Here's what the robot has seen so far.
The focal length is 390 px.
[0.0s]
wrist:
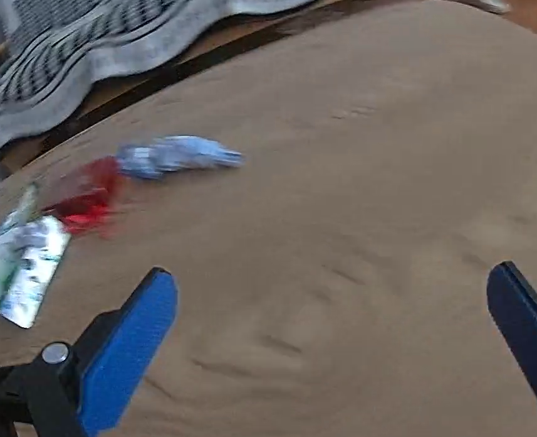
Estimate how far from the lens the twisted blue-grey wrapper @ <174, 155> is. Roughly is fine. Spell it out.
three hundred forty-three millimetres
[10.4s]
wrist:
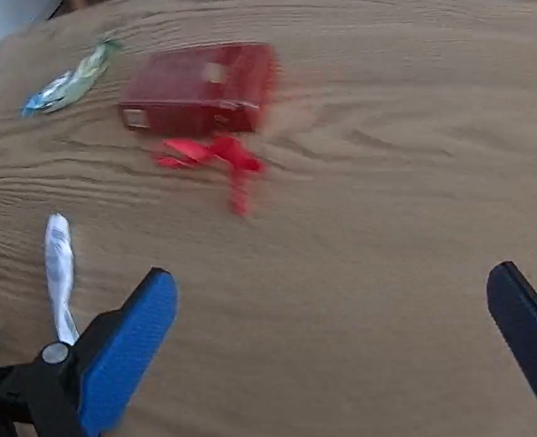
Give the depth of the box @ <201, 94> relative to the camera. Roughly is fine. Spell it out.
two hundred seven millimetres
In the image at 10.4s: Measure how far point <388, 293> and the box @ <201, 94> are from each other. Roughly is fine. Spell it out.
one hundred forty-four millimetres
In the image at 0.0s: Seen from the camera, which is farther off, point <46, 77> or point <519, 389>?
point <46, 77>
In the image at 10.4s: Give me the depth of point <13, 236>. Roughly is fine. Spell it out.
two hundred twenty-seven millimetres
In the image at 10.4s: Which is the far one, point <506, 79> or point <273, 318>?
point <506, 79>
